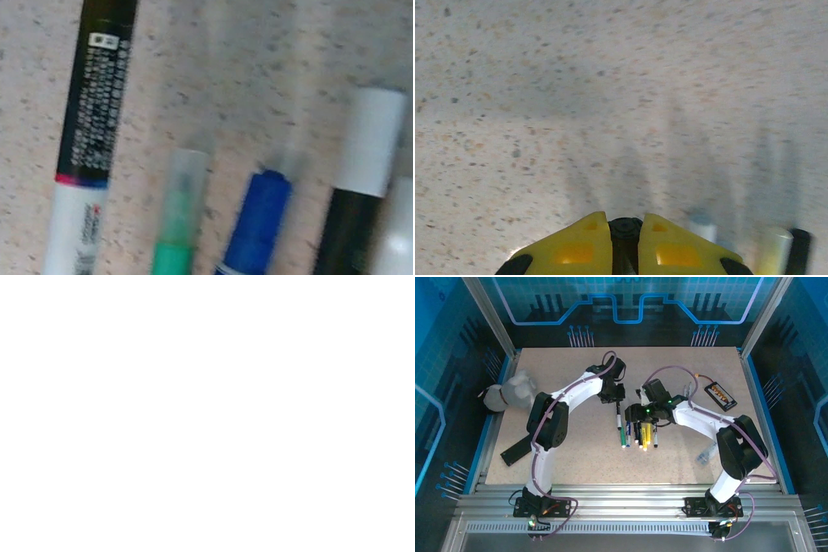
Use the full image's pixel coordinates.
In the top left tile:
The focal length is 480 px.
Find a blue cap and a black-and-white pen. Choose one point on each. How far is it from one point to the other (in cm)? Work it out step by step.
Blue cap: pixel (262, 207), depth ~ 15.7 cm
Black-and-white pen: pixel (84, 146), depth ~ 13.0 cm
Gap across the image ~ 5.7 cm
Depth gap = 15.7 - 13.0 = 2.7 cm
Distance = sqrt(gap across the image**2 + depth gap**2) = sqrt(5.7**2 + 2.7**2) = 6.3 cm
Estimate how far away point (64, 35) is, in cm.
21.8
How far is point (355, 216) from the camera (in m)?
0.14
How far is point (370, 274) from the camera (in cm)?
14.3
